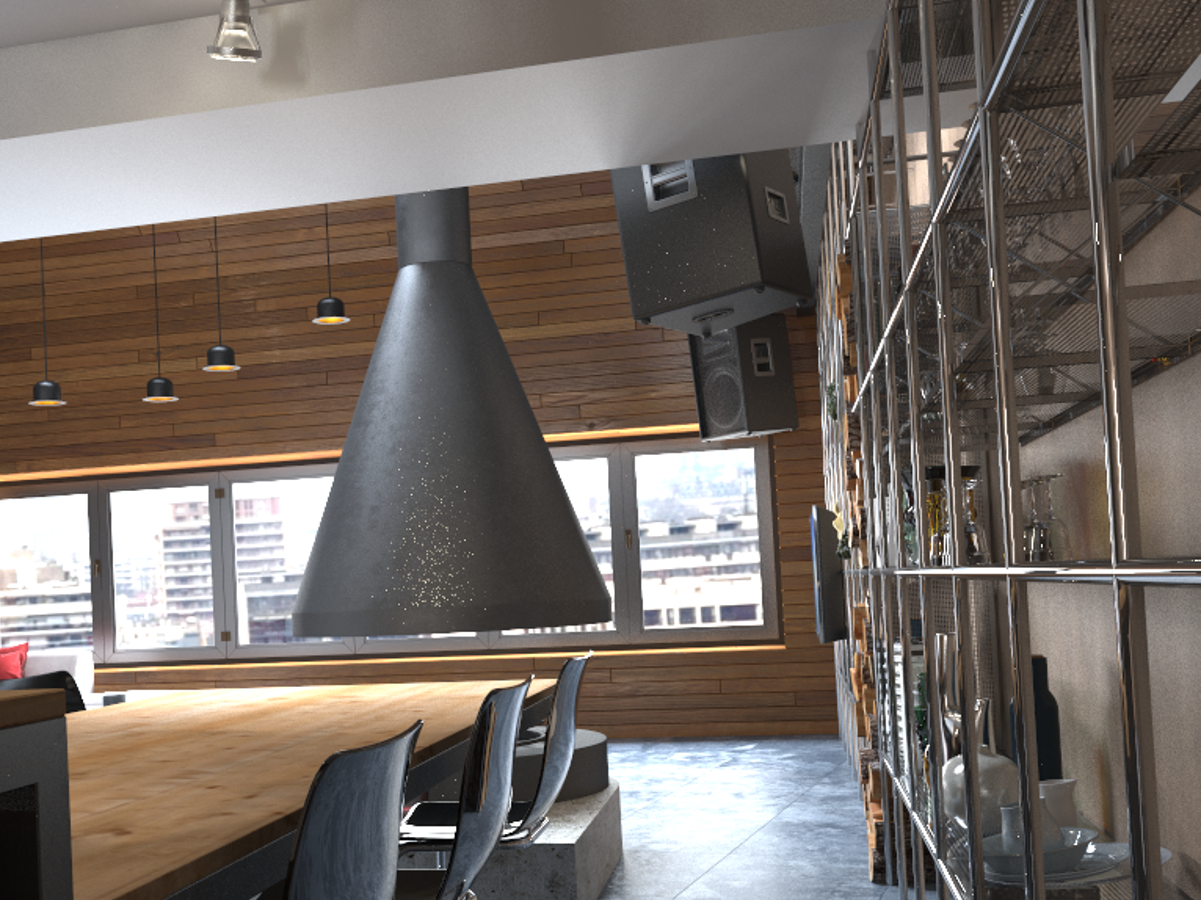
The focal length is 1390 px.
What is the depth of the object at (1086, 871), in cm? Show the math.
Endpoints: (986, 879), (1131, 857)
True span ≈ 25.7 cm
Span in pixels = √((1131 - 986)² + (879 - 857)²) = 147 px
Depth = focal length · true span / span in pixels = 1390 · 25.7 / 147 = 243.0 cm
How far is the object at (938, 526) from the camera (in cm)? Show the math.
Endpoints: (936, 486), (940, 566)
True span ≈ 18.3 cm
Span in pixels = √((940 - 936)² + (566 - 486)²) = 80 px
Depth = focal length · true span / span in pixels = 1390 · 18.3 / 80 = 318.0 cm
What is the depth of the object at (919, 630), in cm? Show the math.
Endpoints: (852, 626), (954, 640)
True span ≈ 33.1 cm
Span in pixels = √((954 - 852)² + (640 - 626)²) = 103 px
Depth = focal length · true span / span in pixels = 1390 · 33.1 / 103 = 446.7 cm
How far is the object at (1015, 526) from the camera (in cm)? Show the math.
Endpoints: (1010, 476), (1016, 563)
True span ≈ 19.6 cm
Span in pixels = √((1016 - 1010)² + (563 - 476)²) = 87 px
Depth = focal length · true span / span in pixels = 1390 · 19.6 / 87 = 313.1 cm
